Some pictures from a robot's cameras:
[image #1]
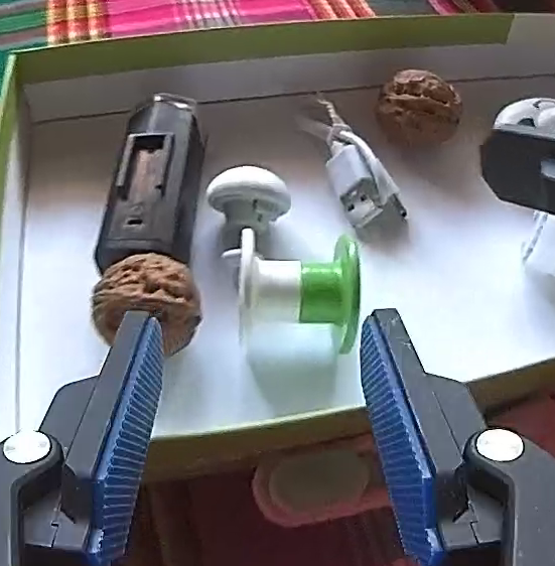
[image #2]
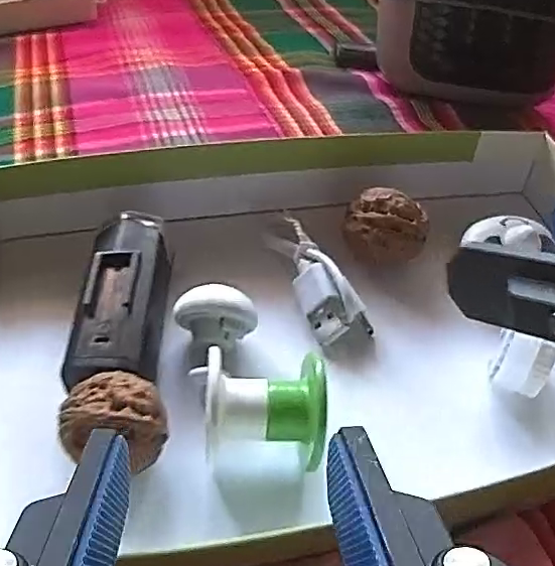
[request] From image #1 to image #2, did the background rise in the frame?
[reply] no
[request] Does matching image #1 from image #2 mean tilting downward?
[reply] yes
